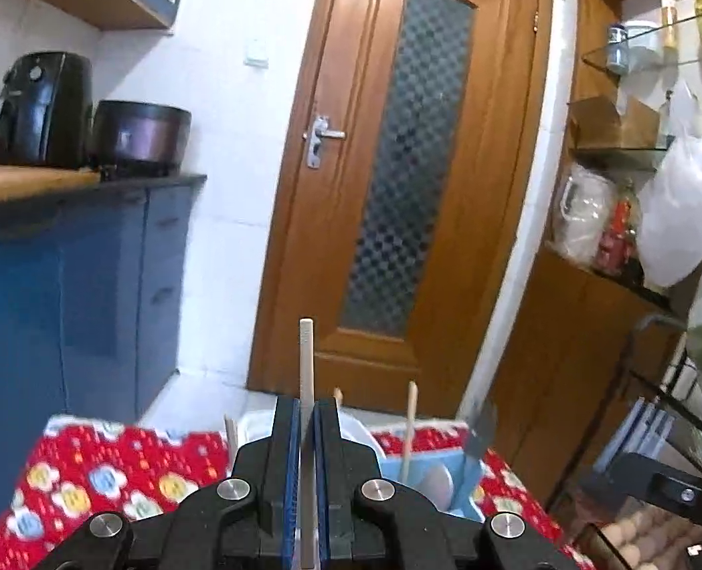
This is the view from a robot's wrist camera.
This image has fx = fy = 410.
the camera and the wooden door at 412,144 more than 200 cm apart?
no
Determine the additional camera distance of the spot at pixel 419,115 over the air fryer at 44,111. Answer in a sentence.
The spot at pixel 419,115 is farther from the camera than the air fryer at 44,111 by 66.8 cm.
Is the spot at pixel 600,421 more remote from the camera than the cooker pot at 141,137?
no
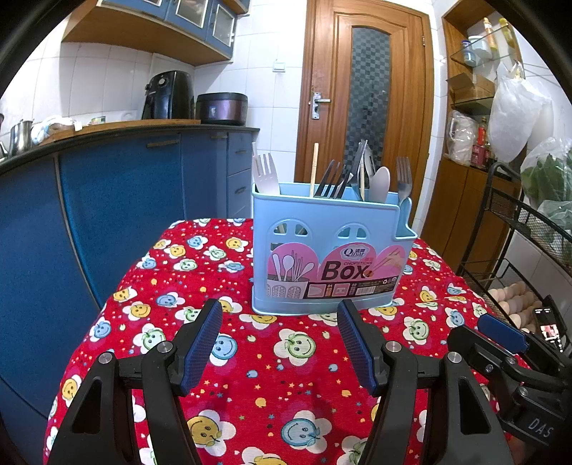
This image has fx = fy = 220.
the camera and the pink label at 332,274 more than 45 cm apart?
no
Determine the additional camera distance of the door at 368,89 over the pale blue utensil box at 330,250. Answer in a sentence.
The door at 368,89 is farther from the camera than the pale blue utensil box at 330,250 by 82.5 cm.
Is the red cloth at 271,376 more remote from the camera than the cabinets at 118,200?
no
